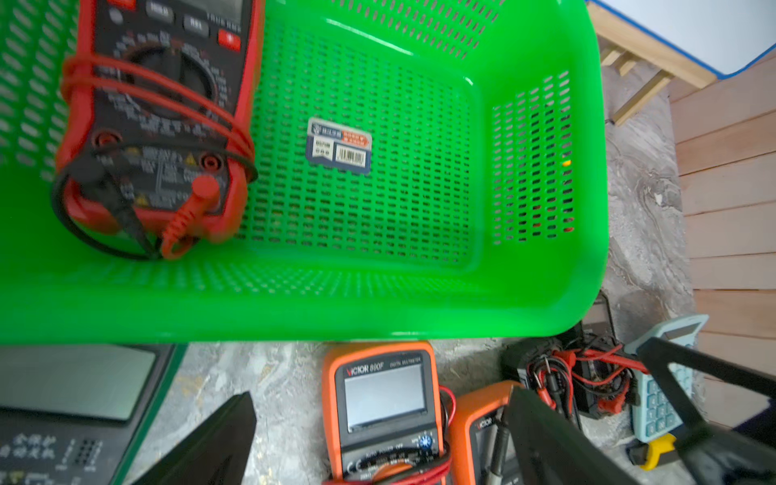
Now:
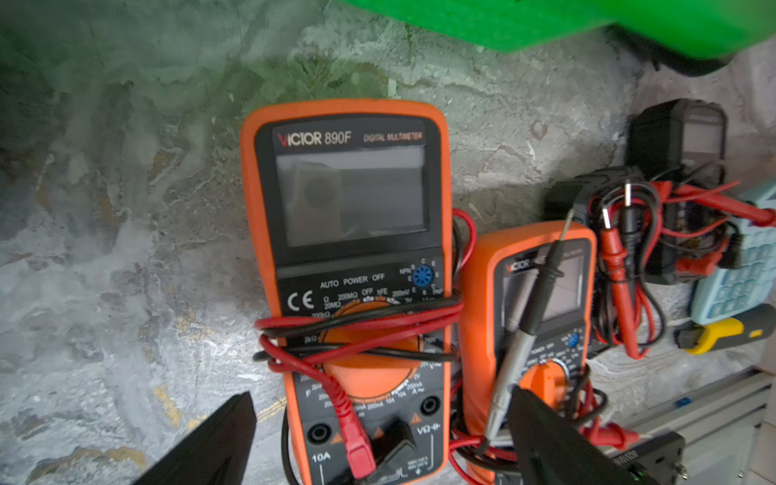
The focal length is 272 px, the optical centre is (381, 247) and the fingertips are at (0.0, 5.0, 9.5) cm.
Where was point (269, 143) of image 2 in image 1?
[342, 373]
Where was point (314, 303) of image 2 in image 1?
[362, 467]
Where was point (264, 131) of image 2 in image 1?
[339, 368]
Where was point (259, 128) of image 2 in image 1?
[337, 367]
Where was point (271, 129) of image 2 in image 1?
[343, 366]
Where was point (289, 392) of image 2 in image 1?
out of view
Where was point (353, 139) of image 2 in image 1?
[384, 366]
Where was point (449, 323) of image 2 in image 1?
[443, 475]
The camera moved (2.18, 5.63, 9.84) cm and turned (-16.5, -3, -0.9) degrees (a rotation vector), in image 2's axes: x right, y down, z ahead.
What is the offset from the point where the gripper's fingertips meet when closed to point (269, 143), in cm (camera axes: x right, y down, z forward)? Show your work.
Same point in image 1: (342, 373)
Lens distortion: small, but non-square pixels can throw off triangulation
Depth ≈ 9.5 cm
Right of the camera ≈ -3.9 cm
Down from the camera ≈ -3.4 cm
Offset = (right, down, depth) − fingertips = (-3.9, -3.4, 9.5) − (0.0, 5.0, 9.5) = (-3.9, -8.4, 0.0) cm
Is that point where the fingertips would close? no
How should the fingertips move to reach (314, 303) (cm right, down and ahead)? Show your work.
Same point in image 1: (362, 467)
Lens distortion: small
Without the rotation = (362, 467) rotated by (16.5, 3, 0.9) degrees = (376, 359)
Shift in x = 376 − 314 = 62 px
Pixels from centre = 376 − 381 = -5 px
Depth = (focal length × move right − pixels from centre × move ahead) ÷ shift = (272 × 2.18 − (-5) × 9.84) ÷ 62 = (592.96 − (-49.2)) ÷ 62 = 642.16 ÷ 62 = 10.4 cm
Right of the camera = (x − centre x) × depth ÷ focal length = (314 − 381) × 10.4 ÷ 272 = -2.6 cm
Down from the camera = (y − centre y) × depth ÷ focal length = (303 − 247) × 10.4 ÷ 272 = 2.1 cm
Offset = (right, down, depth) − fingertips = (-2.6, 2.1, 10.4) − (0.0, 5.0, 9.5) = (-2.6, -2.9, 0.9) cm
Is that point where the fingertips would close? no
